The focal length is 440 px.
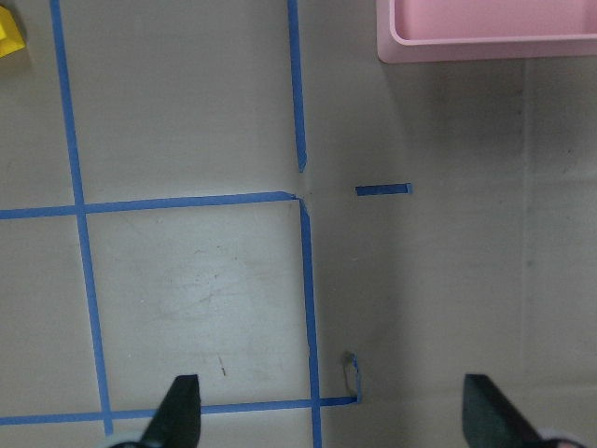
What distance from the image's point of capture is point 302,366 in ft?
1.678

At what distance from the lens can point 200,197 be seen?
46.9cm

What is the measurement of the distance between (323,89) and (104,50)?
222 mm

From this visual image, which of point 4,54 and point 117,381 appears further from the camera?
point 117,381

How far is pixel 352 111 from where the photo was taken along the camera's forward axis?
1.479 ft

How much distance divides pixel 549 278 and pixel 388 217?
0.660 feet

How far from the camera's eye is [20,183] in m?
0.463

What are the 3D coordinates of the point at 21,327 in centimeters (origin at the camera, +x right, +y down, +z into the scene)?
(-32.5, 11.9, 49.7)

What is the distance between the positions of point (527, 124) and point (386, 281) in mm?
223

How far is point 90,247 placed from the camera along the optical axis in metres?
0.478

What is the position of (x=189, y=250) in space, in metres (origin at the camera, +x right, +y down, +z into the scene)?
(-0.128, 0.030, 0.481)

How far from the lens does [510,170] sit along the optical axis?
46.7 centimetres

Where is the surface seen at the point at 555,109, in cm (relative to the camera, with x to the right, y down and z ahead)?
(25.9, -11.8, 45.3)

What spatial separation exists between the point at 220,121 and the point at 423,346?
34.3 centimetres

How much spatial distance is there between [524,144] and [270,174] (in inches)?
10.68

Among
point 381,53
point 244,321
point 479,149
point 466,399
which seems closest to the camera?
point 466,399

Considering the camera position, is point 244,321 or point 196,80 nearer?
point 196,80

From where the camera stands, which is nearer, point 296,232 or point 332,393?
point 296,232

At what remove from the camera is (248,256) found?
48.3cm

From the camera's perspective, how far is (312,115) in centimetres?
45.2

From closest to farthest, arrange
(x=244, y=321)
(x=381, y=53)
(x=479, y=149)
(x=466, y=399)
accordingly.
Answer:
1. (x=466, y=399)
2. (x=381, y=53)
3. (x=479, y=149)
4. (x=244, y=321)

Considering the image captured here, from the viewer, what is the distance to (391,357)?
516 millimetres

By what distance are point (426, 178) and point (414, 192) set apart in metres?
0.019
